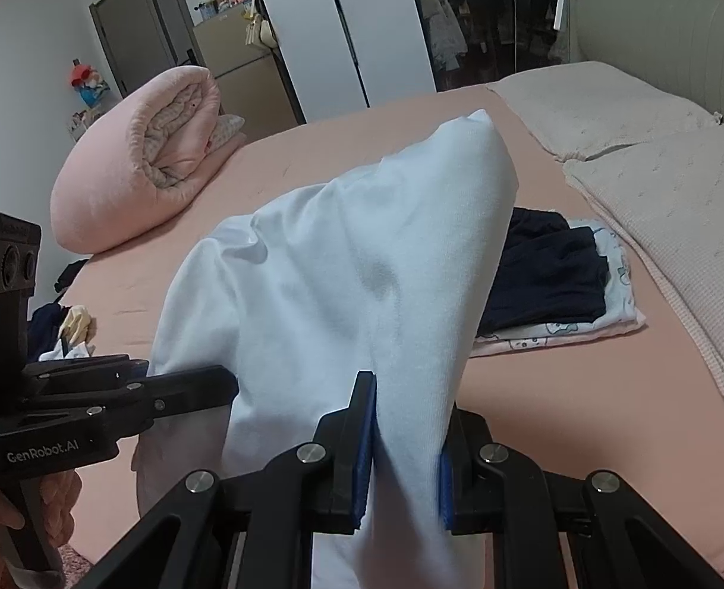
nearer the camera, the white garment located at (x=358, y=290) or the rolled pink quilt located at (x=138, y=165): white garment
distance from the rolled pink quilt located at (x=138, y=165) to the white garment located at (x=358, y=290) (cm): 99.0
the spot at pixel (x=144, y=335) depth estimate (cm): 61.7
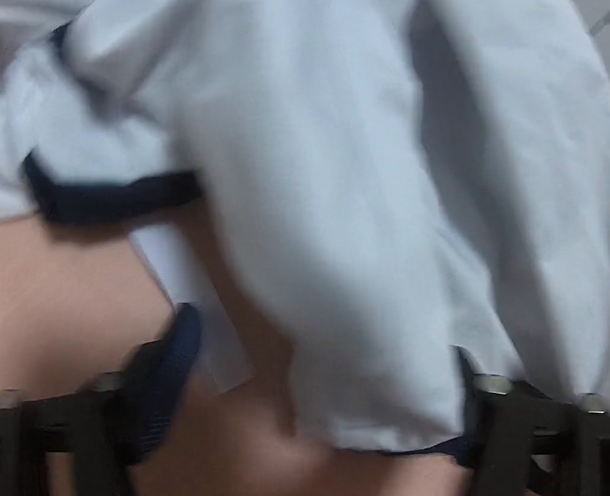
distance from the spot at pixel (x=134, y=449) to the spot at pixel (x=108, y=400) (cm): 1.4
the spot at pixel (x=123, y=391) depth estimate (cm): 7.7
